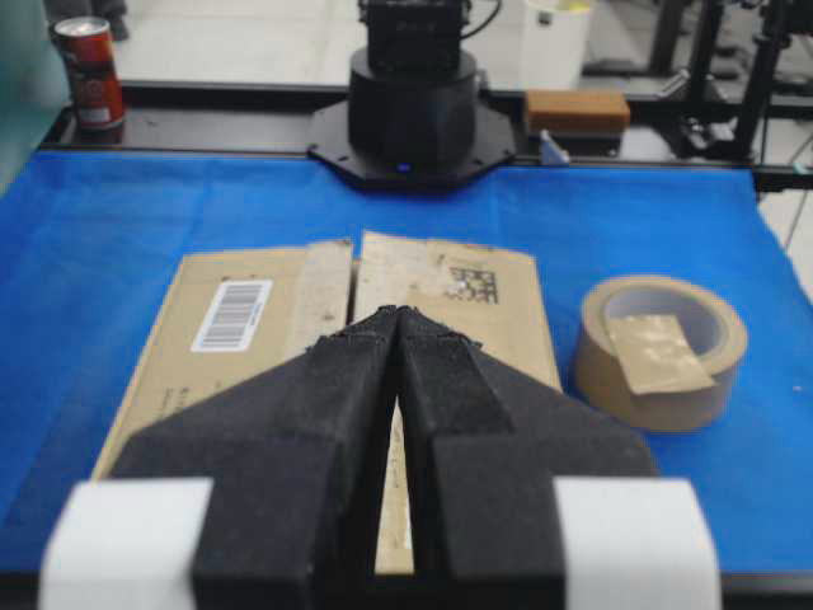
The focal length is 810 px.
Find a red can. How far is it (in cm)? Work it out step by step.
Pixel: (88, 69)
Edges: (70, 79), (114, 68)
Size in pixels = sqrt((114 - 70)^2 + (79 - 68)^2) = 45 px
True size ≈ 4.6 cm
Depth = focal length * true size / size in pixels = 810 * 4.6 / 45 = 82.8 cm
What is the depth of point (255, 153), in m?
0.813
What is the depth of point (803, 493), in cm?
46.8
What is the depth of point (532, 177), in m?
0.813
